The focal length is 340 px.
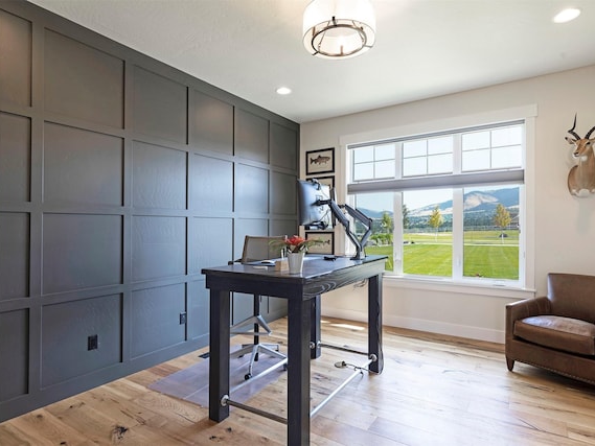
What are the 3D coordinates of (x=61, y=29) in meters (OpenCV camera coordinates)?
(-1.69, -1.39, 2.52)

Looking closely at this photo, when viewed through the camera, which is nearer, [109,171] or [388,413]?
[388,413]

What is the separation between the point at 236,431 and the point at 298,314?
0.88m

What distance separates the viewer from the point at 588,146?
115 inches

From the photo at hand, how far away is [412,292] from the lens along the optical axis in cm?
407

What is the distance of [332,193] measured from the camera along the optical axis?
2931 mm

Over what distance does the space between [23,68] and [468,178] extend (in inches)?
159

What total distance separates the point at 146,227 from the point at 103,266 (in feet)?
1.61

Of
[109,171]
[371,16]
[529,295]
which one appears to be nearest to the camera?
[371,16]

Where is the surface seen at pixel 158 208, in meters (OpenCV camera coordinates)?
(-1.27, -0.13, 3.17)

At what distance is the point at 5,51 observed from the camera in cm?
225

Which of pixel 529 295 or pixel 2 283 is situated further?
pixel 529 295

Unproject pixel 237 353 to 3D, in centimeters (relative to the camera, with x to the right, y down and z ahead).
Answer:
(-53, 117, 307)

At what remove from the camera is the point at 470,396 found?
8.01 feet

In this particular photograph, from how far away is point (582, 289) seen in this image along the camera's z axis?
2.89m

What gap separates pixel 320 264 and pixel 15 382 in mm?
2142

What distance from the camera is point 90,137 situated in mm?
2698

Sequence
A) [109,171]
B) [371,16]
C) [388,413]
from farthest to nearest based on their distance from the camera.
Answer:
1. [109,171]
2. [388,413]
3. [371,16]

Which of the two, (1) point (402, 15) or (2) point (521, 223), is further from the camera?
(2) point (521, 223)

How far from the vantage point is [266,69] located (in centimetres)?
329

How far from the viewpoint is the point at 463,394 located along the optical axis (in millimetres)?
2474

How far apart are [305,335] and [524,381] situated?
2.02 m

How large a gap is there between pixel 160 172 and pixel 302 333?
7.03 ft
